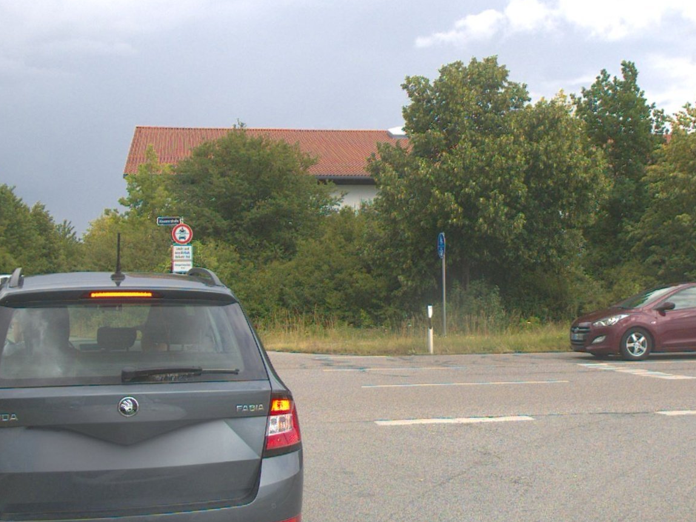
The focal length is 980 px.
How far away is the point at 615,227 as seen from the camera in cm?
3843

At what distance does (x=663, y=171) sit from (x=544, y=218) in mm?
5031

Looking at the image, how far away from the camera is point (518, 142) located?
29.3 m

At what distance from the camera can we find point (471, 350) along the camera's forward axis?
21.5 metres

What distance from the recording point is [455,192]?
96.7 ft

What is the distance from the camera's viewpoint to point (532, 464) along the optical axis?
7.62 m

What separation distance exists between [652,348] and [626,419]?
30.9 feet

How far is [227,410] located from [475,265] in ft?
107

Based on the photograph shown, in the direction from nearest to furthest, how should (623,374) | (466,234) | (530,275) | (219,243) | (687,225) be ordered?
(623,374) → (466,234) → (687,225) → (530,275) → (219,243)

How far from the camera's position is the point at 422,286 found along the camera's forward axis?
3038 centimetres

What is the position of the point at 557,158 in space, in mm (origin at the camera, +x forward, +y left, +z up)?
(29303, -6261, 2916)

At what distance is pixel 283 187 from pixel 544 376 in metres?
23.0

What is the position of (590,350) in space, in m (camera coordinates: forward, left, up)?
(21.42, -5.31, -1.86)

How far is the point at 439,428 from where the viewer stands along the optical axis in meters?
9.28

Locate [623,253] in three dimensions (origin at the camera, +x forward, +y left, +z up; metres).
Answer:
(36.67, -10.30, 0.28)

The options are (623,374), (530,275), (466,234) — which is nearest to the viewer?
(623,374)

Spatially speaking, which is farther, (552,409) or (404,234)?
(404,234)

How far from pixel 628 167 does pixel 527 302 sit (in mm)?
8066

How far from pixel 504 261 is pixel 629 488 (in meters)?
24.2

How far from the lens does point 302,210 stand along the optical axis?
1425 inches

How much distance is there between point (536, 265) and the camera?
30841 mm

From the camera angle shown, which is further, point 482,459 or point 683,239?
point 683,239
